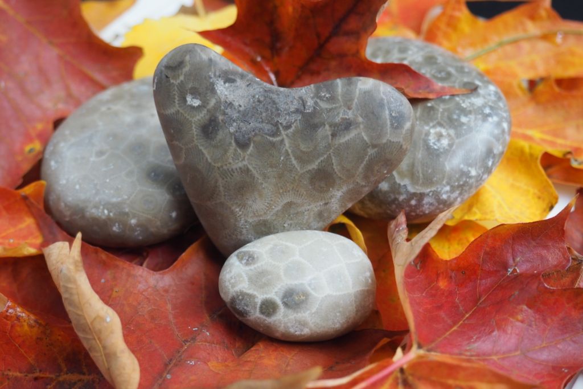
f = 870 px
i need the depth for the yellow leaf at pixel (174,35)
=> About 23.8 cm.
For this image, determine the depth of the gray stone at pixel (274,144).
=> That's 16.8 cm.
